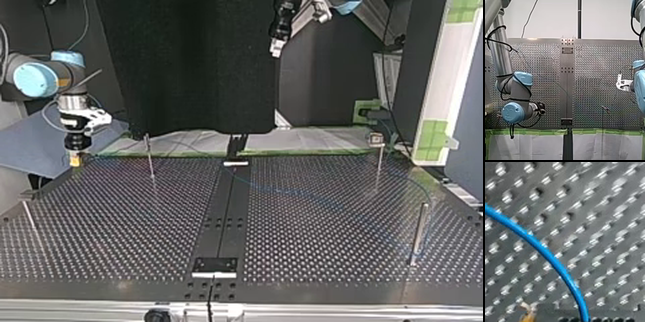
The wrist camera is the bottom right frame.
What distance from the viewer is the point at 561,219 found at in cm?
28.5

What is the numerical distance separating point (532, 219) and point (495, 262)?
0.050m

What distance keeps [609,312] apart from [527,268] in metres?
0.190

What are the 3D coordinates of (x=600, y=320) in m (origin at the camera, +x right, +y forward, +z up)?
(0.012, 0.121, -0.026)

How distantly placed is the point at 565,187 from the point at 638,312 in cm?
16.6

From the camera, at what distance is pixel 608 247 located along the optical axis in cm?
29.2

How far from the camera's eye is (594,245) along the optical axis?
292mm

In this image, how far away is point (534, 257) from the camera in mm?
303

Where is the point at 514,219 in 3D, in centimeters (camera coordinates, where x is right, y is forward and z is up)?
(-3.8, 28.5, 1.7)

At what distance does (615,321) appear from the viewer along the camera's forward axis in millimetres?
121

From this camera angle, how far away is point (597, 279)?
12.05 inches

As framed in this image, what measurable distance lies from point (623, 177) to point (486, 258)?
128mm

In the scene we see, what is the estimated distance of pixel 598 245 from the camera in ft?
0.956

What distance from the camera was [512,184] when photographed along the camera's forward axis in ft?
0.900

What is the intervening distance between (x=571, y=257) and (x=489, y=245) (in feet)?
0.215

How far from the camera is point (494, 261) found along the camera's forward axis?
0.998ft

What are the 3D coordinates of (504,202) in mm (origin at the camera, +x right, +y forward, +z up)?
(-45, 281, 29)
